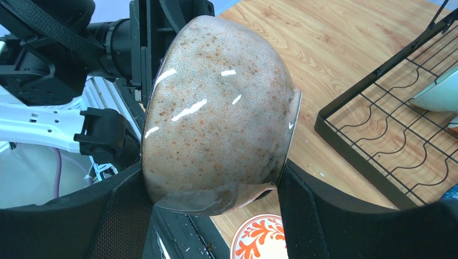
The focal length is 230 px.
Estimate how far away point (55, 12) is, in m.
0.188
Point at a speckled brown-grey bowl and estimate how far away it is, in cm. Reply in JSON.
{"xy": [224, 103], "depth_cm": 9.9}
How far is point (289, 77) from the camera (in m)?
0.120
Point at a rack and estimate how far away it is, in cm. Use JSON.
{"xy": [393, 138], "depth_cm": 41.9}
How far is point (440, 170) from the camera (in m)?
0.381
